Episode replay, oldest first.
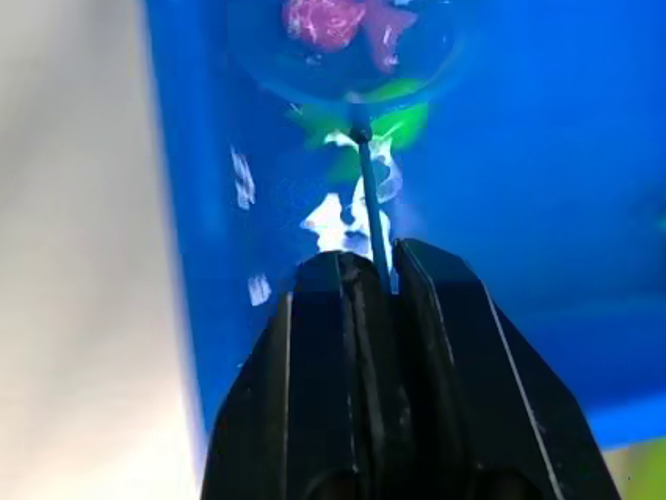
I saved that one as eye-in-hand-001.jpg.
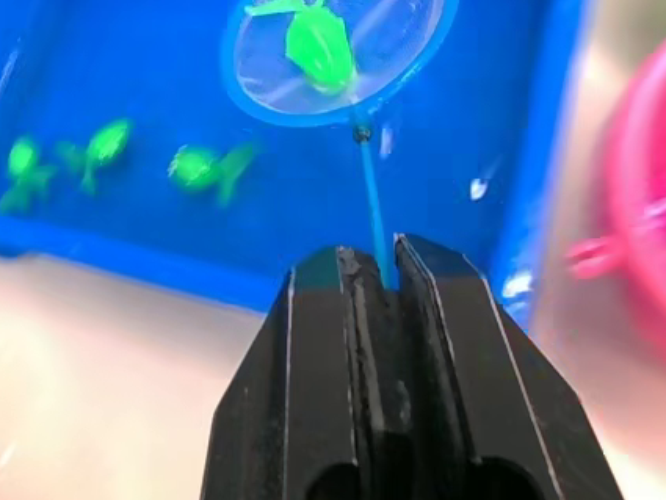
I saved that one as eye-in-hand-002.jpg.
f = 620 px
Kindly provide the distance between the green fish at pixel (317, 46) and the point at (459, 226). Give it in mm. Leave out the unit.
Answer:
89
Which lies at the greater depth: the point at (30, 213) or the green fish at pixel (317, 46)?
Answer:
point at (30, 213)
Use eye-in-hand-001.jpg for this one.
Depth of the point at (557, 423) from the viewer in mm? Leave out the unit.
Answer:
62
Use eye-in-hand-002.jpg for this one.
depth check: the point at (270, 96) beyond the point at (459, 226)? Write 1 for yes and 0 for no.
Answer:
0
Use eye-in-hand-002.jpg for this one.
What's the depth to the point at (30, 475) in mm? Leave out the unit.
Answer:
275
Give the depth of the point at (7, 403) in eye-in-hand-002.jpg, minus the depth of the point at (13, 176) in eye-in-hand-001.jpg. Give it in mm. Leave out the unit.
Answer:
116
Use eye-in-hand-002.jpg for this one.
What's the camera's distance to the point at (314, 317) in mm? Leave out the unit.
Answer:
70
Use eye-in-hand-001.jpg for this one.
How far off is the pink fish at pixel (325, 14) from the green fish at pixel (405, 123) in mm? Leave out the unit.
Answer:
37
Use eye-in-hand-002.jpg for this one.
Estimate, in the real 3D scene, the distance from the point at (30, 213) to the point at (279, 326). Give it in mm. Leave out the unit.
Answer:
272
